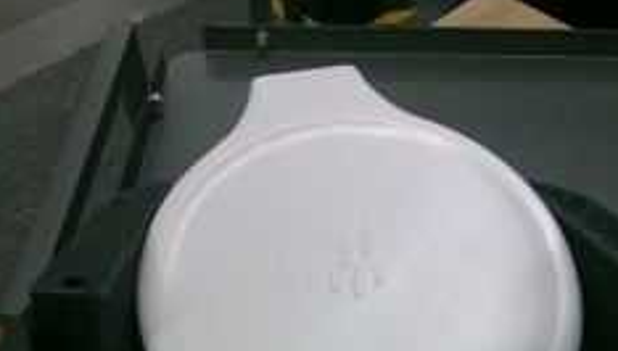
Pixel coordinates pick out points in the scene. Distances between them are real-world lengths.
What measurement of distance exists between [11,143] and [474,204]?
1.448 metres

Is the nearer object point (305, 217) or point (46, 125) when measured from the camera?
point (305, 217)

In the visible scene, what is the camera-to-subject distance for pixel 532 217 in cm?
8.9

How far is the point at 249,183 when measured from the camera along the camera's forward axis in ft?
0.307

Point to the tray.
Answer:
(513,120)

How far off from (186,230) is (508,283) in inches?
1.90

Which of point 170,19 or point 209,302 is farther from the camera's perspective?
point 170,19

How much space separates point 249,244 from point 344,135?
0.027 m

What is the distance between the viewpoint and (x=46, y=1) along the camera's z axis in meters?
1.706

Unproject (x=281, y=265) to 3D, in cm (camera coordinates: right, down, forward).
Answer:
(-0.4, 1.3, 8.5)

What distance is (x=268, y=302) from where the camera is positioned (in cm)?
8.2

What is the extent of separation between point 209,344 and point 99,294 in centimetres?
1.6

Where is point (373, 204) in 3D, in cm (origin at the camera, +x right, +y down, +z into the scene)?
(1.0, 0.5, 9.1)

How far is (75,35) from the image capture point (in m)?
1.612

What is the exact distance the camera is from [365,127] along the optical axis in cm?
10.2

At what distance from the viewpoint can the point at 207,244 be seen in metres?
0.087

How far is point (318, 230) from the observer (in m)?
0.089
